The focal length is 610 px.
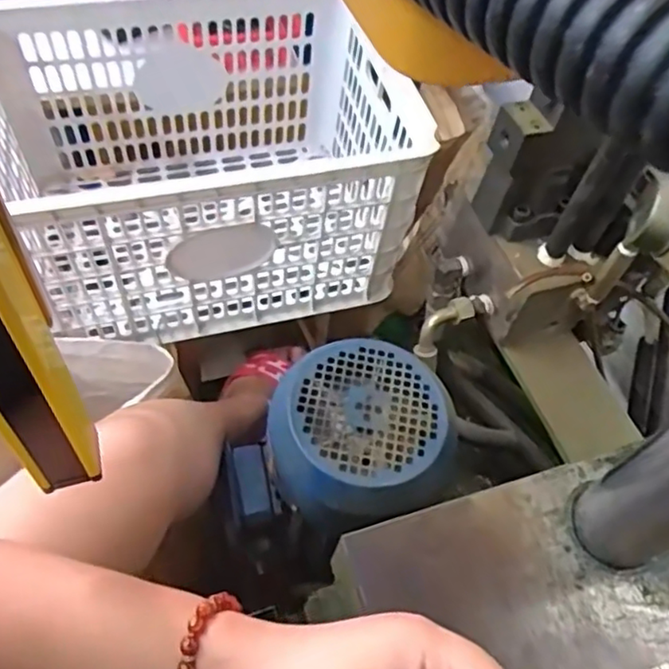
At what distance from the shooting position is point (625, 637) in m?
0.36

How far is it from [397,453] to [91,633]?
34.4cm

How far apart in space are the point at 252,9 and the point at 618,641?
30.91 inches

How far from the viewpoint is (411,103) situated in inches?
27.08

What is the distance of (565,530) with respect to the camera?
39.3cm

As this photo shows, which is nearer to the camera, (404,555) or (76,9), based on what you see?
(404,555)

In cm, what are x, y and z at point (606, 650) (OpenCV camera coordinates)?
(15.1, 17.5, 35.8)

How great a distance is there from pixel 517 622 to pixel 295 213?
1.487ft

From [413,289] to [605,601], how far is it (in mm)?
731

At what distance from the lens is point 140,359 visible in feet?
2.41

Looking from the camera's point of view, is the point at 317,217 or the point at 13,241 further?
the point at 317,217

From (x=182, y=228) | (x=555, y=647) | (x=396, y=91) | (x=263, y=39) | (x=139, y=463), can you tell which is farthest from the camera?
(x=263, y=39)

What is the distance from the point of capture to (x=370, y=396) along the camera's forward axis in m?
0.63

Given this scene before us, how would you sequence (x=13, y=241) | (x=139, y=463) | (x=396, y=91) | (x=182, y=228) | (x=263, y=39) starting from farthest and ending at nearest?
(x=263, y=39) → (x=396, y=91) → (x=182, y=228) → (x=139, y=463) → (x=13, y=241)

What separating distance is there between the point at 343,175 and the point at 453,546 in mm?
385

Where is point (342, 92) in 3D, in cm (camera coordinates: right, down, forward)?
(1.3, -36.3, 89.6)

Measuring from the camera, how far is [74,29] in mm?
756

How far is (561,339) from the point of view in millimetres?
743

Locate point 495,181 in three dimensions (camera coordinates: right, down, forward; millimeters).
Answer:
(166, -159, 626)

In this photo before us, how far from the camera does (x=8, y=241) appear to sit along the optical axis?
0.764 ft

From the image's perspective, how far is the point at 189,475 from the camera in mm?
551

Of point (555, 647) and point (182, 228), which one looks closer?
point (555, 647)

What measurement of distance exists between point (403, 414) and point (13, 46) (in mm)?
674
